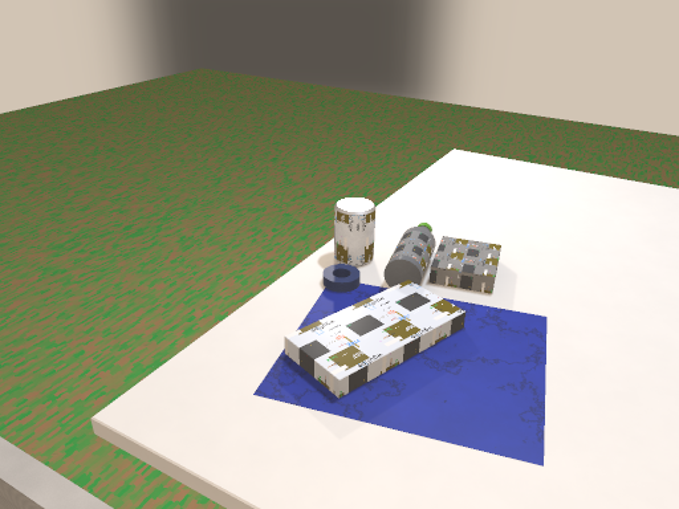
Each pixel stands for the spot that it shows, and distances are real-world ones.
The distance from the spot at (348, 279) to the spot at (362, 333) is 7 inches.
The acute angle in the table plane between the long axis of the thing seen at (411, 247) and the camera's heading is 18 degrees.
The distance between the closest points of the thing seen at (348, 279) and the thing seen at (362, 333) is 3 inches.
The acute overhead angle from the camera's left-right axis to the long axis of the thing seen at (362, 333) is 40 degrees.
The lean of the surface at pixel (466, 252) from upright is 90 degrees.
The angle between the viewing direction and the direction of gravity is 62 degrees.
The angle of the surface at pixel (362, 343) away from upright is 90 degrees.
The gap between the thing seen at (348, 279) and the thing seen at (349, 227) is 1 inch.
